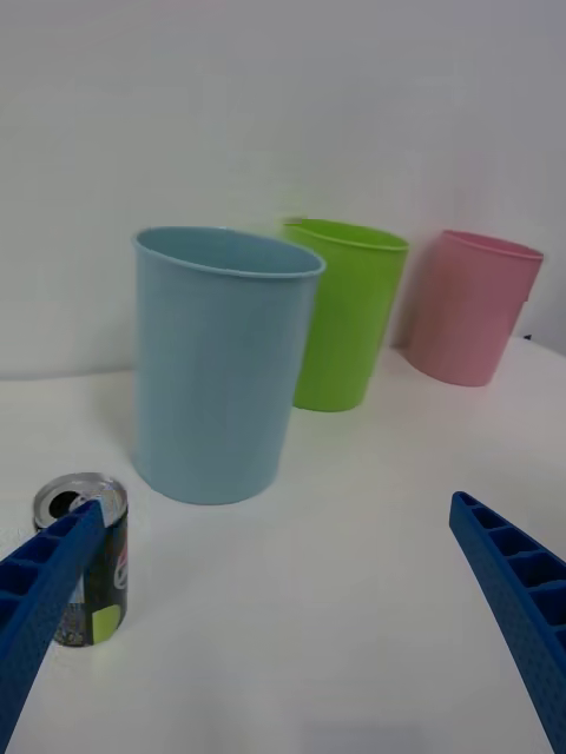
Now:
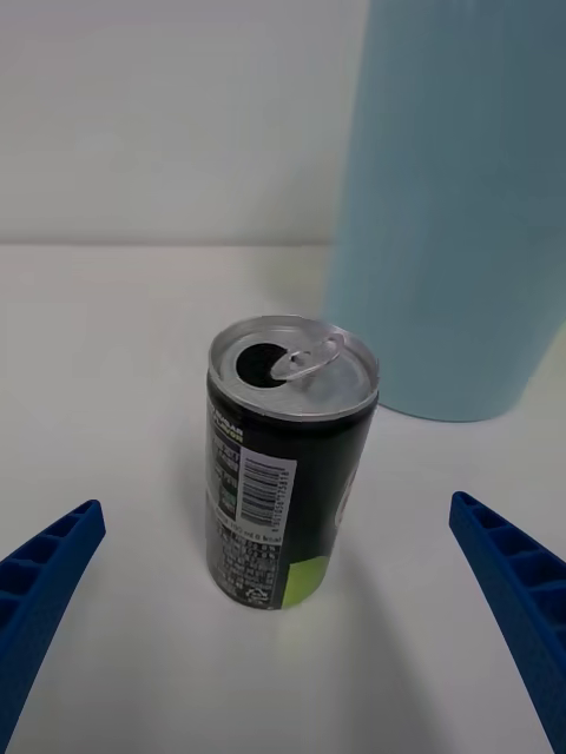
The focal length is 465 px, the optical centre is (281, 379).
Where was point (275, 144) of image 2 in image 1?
[96, 302]
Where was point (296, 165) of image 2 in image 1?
[115, 315]
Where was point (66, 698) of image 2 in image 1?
out of view
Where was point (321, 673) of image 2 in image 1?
[116, 674]
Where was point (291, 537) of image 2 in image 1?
[89, 597]
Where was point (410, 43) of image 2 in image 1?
[151, 301]
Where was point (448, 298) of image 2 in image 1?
[199, 431]
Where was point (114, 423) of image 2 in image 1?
out of view
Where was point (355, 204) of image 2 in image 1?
[139, 375]
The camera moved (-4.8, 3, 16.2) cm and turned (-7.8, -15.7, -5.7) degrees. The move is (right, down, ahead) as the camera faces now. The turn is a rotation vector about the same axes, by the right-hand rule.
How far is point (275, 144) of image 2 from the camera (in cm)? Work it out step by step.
Same point in image 1: (96, 302)
Lens distortion: small
Corrected for the turn = (96, 302) rotated by (7.8, 15.7, 5.7) degrees = (240, 231)
Shift in y = 231 - 144 = 87 px
Pixels from centre = 231 - 379 = -148 px
Depth = (focal length * move down - pixels from centre * move ahead) / shift = (465 * 3 - (-148) * 16.2) / 87 = (1395 - (-2397.6)) / 87 = 3792.6 / 87 = 43.6 cm
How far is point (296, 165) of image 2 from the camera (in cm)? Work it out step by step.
Same point in image 1: (115, 315)
Lens distortion: small
Corrected for the turn = (115, 315) rotated by (7.8, 15.7, 5.7) degrees = (256, 244)
Shift in y = 244 - 165 = 79 px
Pixels from centre = 244 - 379 = -135 px
Depth = (focal length * move down - pixels from centre * move ahead) / shift = (465 * 3 - (-135) * 16.2) / 79 = (1395 - (-2187)) / 79 = 3582 / 79 = 45.3 cm
